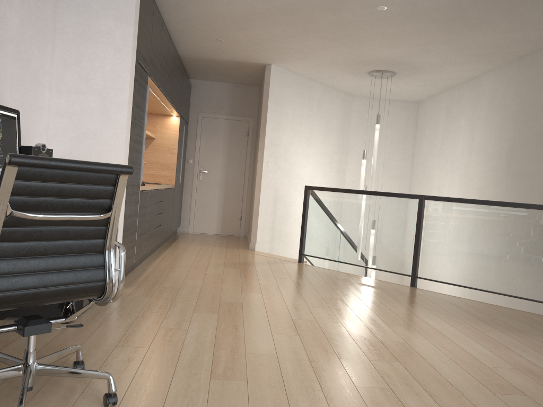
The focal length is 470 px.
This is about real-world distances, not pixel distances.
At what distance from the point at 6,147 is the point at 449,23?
13.3 feet

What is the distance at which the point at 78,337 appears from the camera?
2.69 metres

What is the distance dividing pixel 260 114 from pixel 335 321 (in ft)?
15.0

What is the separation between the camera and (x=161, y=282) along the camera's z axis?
4.26 meters

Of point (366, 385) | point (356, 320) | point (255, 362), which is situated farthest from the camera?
point (356, 320)

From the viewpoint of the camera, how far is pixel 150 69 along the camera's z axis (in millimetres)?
4491

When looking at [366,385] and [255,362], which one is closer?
[366,385]

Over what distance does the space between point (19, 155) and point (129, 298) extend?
2.29 m

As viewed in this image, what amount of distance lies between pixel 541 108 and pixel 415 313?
2.82 metres

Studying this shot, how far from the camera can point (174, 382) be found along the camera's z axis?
221 centimetres

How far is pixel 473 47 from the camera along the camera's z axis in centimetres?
527

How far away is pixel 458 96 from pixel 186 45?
13.2 feet

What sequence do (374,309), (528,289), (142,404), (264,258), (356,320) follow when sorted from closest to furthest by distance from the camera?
(142,404) < (356,320) < (374,309) < (528,289) < (264,258)

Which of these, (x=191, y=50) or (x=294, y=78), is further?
(x=294, y=78)

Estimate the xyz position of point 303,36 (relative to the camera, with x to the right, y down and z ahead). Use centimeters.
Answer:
(37, -192, 539)

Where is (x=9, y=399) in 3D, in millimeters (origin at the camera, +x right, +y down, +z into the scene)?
(-1070, 800, 1919)

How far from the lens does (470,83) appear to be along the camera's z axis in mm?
6667

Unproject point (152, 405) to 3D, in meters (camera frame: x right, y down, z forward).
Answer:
(-0.50, 0.85, 1.97)

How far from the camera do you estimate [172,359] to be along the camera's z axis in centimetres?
249

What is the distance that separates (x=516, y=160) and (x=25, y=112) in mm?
5025

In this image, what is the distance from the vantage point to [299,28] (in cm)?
513

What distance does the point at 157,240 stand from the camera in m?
5.84

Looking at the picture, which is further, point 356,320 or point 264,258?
point 264,258
